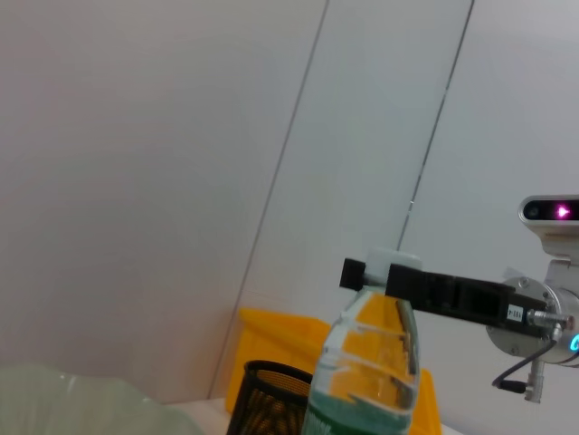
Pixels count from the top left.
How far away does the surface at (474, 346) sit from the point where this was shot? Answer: ~36.4 in
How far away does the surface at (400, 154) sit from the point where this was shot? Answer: ~36.8 in
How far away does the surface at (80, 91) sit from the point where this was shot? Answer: ~18.1 in
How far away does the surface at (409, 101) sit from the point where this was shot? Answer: ~36.1 in
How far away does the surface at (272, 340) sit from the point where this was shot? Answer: ~24.2 in
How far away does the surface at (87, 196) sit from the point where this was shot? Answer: ~19.2 in
